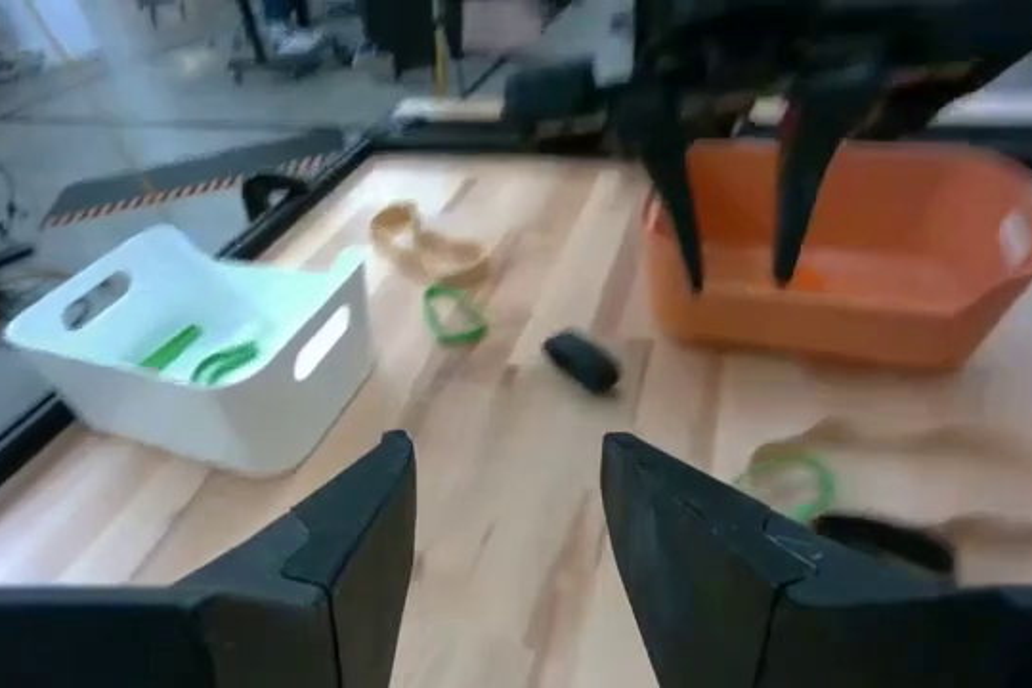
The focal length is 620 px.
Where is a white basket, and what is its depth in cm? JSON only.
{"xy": [247, 423], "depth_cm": 32.3}
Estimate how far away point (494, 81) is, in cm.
327.1
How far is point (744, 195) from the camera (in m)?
0.44
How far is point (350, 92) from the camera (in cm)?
370.7
